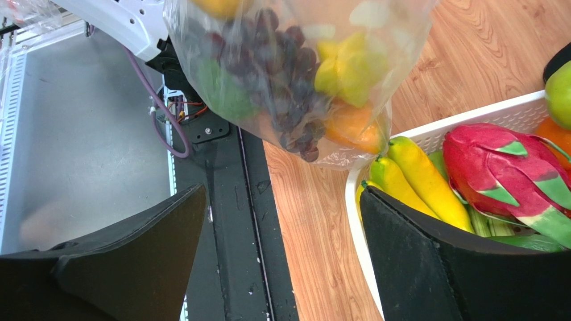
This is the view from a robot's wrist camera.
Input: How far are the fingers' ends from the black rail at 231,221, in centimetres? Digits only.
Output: 30.7
